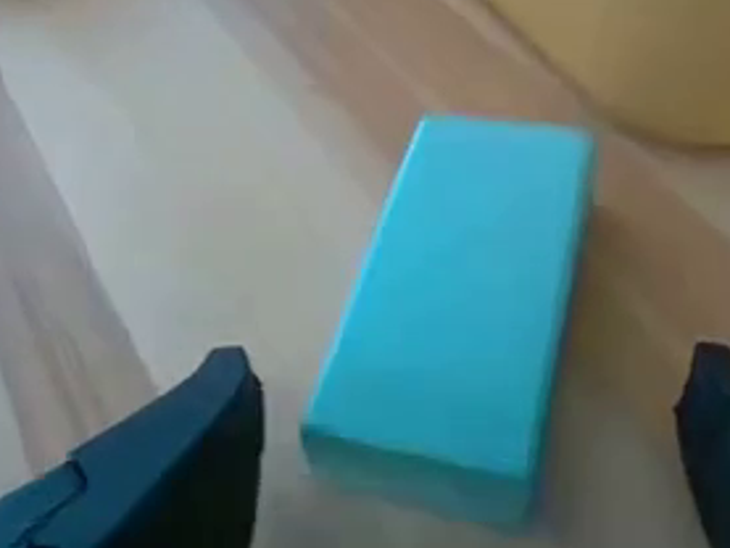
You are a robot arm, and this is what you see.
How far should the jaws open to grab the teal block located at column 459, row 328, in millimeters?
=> Maybe 28 mm.
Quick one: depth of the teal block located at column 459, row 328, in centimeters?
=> Looks like 11 cm.
